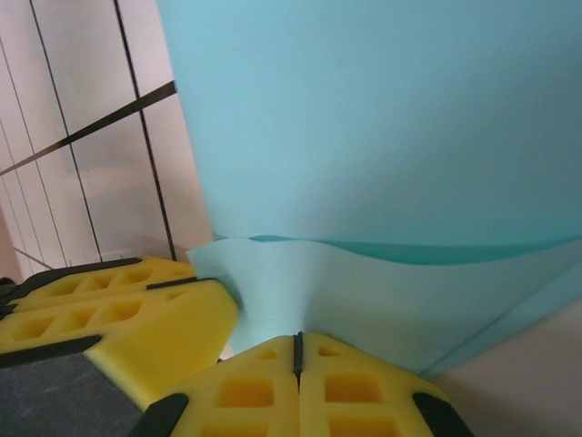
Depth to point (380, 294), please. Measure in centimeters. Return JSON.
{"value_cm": 7.5}

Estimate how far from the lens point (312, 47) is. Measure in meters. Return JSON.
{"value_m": 0.071}

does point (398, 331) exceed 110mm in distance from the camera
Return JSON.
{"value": false}

